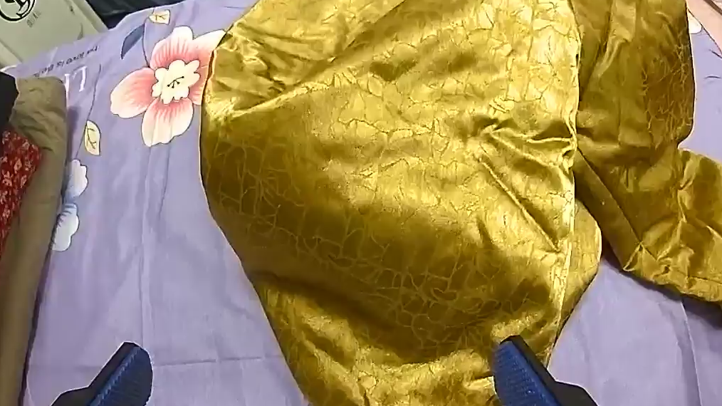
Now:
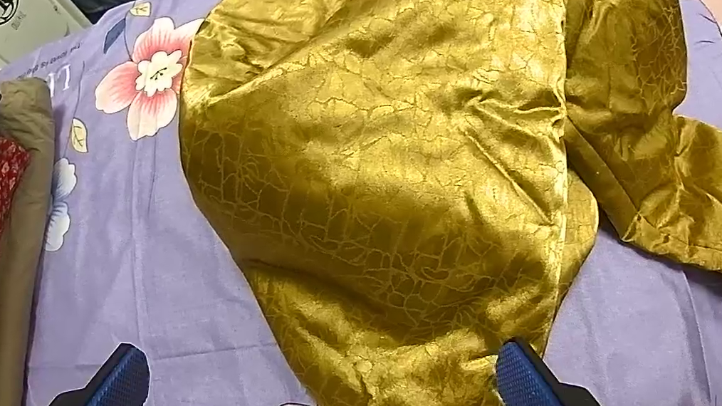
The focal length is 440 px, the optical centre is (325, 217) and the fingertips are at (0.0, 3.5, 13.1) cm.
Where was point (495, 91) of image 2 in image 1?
[510, 120]
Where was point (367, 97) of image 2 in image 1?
[387, 120]
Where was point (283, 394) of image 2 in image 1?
out of view
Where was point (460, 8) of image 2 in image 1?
[480, 37]
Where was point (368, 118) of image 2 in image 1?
[388, 141]
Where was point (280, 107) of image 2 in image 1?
[304, 125]
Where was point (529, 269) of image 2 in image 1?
[534, 294]
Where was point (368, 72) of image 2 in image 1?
[390, 95]
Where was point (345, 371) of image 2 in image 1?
[350, 386]
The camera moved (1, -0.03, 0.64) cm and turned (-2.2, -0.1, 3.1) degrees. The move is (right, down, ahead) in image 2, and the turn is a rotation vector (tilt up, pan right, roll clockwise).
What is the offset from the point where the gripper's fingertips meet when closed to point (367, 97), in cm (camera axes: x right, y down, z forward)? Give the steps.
Same point in image 1: (387, 120)
Lens distortion: small
Corrected for the turn = (387, 120) rotated by (2.2, 0.1, -3.1) degrees = (383, 99)
Shift in x = 383 - 367 = 16 px
Pixels from centre = 383 - 325 = 58 px
Depth = (focal length · move right - pixels from centre · move ahead) / shift = (440 · 1 - 58 · 0.64) / 16 = (440 - 37.12) / 16 = 402.88 / 16 = 25.2 cm
Right of the camera ≈ 2.5 cm
Down from the camera ≈ -7.1 cm
Offset = (right, down, depth) - fingertips = (2.5, -7.1, 25.2) - (0.0, 3.5, 13.1) = (2.5, -10.6, 12.1) cm
Would closing now pinch that exact spot? no
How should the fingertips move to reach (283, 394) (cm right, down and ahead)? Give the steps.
Same point in image 1: out of view, so can't triangulate
Estimated depth ≈ 34.2 cm
Right of the camera ≈ -3.4 cm
Down from the camera ≈ 14.7 cm
Offset = (right, down, depth) - fingertips = (-3.4, 14.7, 34.2) - (0.0, 3.5, 13.1) = (-3.4, 11.2, 21.1) cm
Would closing now pinch that exact spot? no
